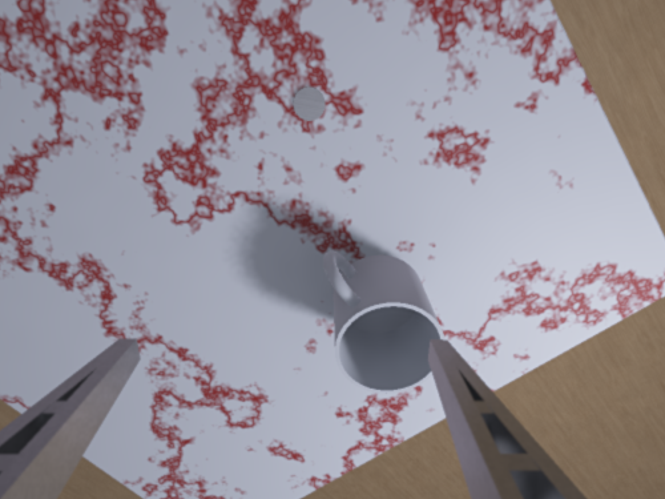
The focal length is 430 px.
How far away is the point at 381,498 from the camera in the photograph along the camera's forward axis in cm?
150.7

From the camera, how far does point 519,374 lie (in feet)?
1.449

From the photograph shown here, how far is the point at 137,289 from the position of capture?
0.396m

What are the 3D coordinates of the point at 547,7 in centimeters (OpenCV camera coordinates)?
(15.4, -17.4, 30.9)

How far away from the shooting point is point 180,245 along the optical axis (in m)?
0.379

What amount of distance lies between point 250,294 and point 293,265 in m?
0.051

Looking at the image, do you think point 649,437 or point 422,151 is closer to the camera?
point 422,151

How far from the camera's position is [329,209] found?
1.207 ft

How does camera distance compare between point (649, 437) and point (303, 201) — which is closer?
point (303, 201)

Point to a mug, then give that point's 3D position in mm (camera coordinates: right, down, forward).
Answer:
(383, 333), at (49, 81, 412)

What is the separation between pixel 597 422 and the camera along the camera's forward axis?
1.379m

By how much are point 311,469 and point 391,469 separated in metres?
1.101

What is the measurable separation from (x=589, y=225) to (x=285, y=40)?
299mm

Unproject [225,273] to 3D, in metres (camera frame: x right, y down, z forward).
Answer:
(-0.098, 0.022, 0.391)

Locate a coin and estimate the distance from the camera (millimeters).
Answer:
[309, 104], 332 millimeters

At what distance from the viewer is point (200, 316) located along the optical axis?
1.339 feet

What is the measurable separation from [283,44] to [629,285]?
375mm

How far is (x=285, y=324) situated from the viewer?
0.413 metres
